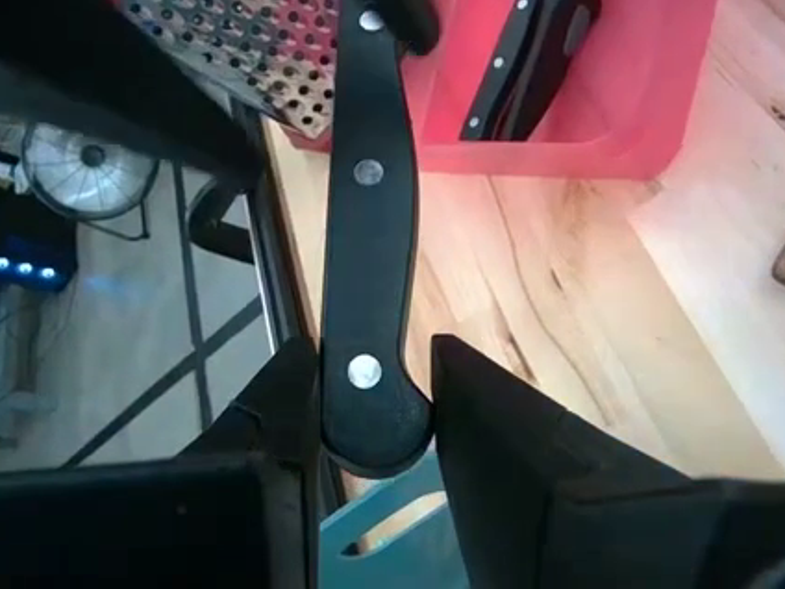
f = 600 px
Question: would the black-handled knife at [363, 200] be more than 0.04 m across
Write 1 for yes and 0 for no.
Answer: 0

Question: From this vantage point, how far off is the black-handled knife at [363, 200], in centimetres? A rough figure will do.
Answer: 12 cm

